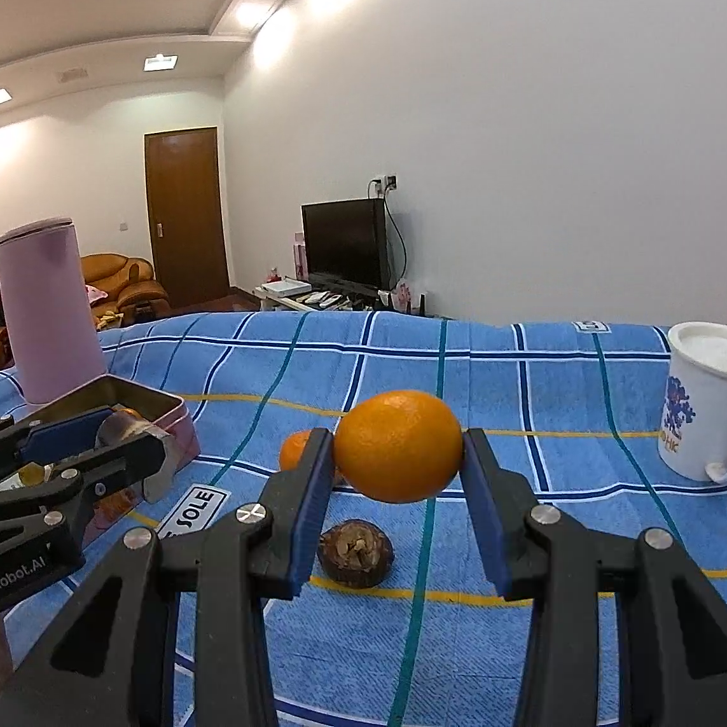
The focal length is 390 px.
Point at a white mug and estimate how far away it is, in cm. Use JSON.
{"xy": [724, 369], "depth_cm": 18.1}
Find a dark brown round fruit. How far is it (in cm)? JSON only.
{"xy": [356, 550], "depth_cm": 17.4}
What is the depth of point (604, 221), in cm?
108.5
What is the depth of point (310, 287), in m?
2.306
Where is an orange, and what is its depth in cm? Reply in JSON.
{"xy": [398, 444], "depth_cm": 10.5}
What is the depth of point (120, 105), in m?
2.932
